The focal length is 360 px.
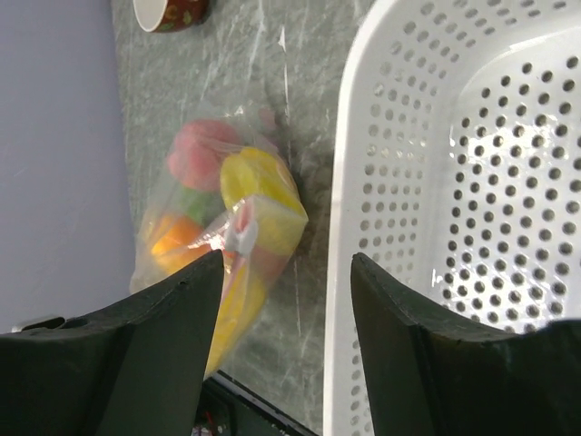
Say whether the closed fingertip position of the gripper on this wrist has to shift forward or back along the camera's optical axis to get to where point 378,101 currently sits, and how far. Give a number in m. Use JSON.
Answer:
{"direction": "forward", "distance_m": 0.060}

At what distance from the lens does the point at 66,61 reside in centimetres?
68.8

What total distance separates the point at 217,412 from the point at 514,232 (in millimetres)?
493

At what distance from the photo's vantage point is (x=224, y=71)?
0.438m

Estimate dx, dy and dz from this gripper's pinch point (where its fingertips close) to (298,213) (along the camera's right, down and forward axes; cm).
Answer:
(0.6, -2.0, 13.7)

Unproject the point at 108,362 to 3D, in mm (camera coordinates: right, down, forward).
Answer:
(-32, 25, 60)

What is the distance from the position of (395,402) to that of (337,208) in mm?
142

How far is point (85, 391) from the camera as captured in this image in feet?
0.189

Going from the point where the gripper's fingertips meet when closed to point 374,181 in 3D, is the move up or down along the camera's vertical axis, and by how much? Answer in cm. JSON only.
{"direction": "up", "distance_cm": 4.0}

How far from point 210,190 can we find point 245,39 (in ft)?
0.610

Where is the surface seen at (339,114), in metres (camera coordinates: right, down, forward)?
(0.024, -0.058, 0.204)

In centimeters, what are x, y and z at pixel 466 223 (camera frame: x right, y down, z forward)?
(11.4, 0.5, 24.0)

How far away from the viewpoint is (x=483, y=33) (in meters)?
0.204

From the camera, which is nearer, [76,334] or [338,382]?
[76,334]

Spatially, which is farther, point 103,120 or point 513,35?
point 103,120

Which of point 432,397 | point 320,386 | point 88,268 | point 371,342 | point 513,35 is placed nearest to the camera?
point 432,397

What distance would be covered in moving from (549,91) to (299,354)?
0.325m

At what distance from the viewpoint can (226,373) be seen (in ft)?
1.695

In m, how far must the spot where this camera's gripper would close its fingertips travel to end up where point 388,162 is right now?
0.112

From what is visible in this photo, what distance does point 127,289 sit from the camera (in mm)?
766

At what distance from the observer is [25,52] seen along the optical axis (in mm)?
647

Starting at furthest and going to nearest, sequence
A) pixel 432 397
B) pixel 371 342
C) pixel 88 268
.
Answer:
pixel 88 268, pixel 371 342, pixel 432 397

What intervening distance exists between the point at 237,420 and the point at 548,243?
1.510 feet

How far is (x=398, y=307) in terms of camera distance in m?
0.087

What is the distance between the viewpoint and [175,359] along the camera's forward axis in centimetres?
9.2

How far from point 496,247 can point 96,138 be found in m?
0.754

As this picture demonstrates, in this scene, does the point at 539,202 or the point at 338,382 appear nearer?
the point at 539,202
